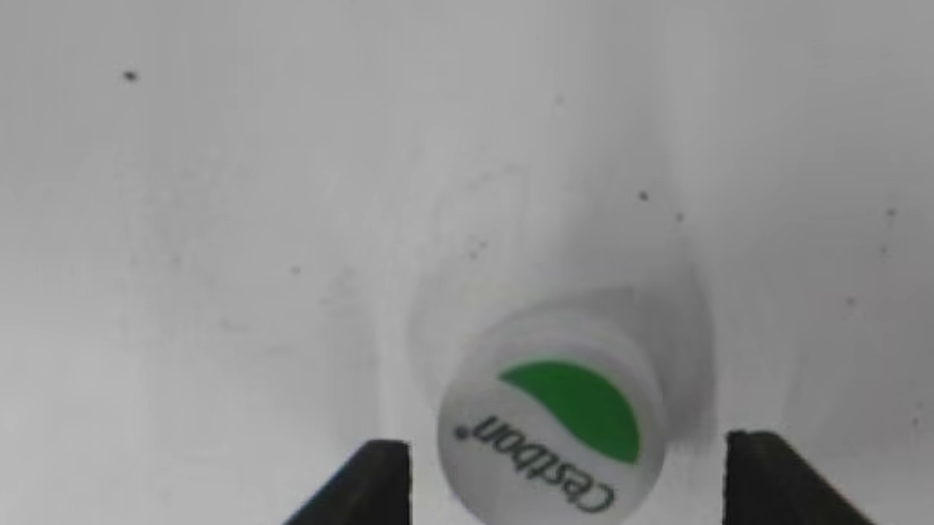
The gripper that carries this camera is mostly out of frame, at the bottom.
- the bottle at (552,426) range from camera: 11 cm
